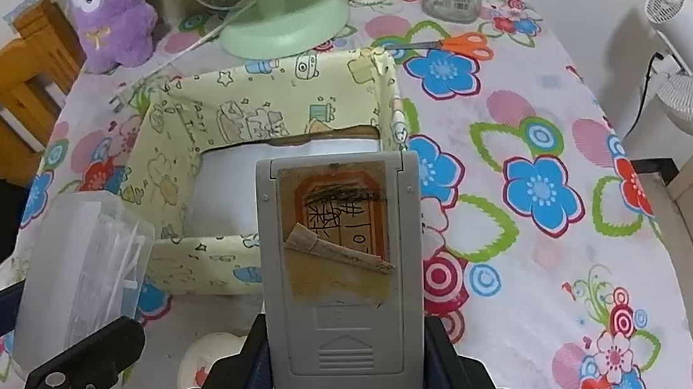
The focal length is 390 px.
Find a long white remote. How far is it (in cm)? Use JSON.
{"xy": [339, 222], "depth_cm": 9.8}
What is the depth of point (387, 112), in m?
0.263
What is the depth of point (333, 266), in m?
0.099
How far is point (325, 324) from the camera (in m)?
0.100
